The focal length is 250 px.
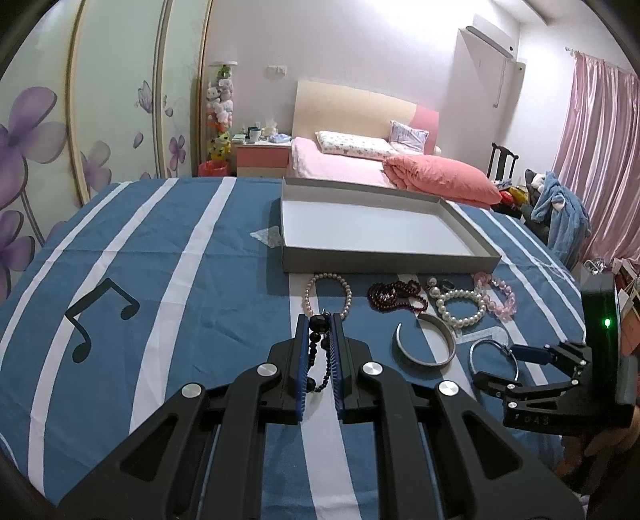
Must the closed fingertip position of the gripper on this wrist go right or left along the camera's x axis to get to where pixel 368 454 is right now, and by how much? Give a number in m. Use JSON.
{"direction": "right", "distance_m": 0.034}

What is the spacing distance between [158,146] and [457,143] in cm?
288.8

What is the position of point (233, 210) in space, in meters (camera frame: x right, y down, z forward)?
(-0.130, -0.075, 0.354)

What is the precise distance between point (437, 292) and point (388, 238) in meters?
0.12

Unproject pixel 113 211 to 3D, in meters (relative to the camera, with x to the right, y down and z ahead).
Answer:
(-0.361, -0.085, 0.314)

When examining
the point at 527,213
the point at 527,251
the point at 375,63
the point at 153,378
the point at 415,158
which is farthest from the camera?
the point at 375,63

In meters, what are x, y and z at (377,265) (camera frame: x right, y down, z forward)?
(0.065, 0.006, 0.270)

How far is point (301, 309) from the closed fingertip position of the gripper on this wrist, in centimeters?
9.9

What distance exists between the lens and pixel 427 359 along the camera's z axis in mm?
198

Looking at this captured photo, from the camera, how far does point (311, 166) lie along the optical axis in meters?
1.47

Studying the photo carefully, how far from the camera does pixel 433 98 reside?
1.96 meters

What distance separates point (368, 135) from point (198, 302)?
2.32 meters

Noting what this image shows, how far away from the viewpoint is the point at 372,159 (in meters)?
1.83

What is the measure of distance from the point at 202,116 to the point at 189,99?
24.8 centimetres

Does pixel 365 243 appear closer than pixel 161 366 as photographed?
No

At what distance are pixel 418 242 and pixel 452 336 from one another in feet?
0.59

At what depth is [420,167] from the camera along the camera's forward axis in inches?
48.16

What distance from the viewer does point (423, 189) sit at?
1236 millimetres

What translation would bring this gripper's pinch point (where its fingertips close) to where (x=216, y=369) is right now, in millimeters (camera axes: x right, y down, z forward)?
(-79, 50, 34)

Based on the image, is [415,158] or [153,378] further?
[415,158]

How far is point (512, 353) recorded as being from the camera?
20.1 cm

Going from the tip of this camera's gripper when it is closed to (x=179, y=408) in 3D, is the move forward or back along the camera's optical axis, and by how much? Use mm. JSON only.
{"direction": "back", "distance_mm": 79}

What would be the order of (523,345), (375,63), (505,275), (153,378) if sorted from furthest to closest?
(375,63) > (505,275) > (523,345) > (153,378)

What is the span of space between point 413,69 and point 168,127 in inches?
87.51

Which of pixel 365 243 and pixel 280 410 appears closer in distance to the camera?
pixel 280 410

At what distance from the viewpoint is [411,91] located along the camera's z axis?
1902 millimetres

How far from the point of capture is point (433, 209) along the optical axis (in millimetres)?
458
